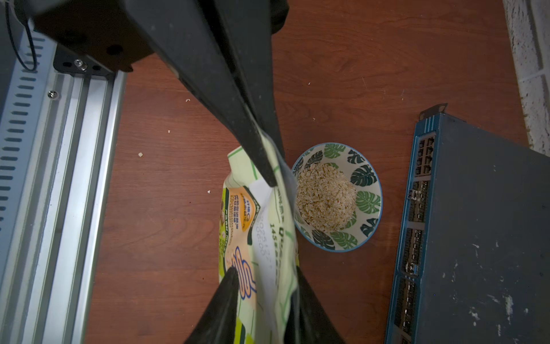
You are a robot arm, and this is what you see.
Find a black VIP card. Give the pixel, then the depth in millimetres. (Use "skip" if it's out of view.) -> skip
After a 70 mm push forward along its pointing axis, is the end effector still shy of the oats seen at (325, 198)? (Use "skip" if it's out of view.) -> yep
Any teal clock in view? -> nope
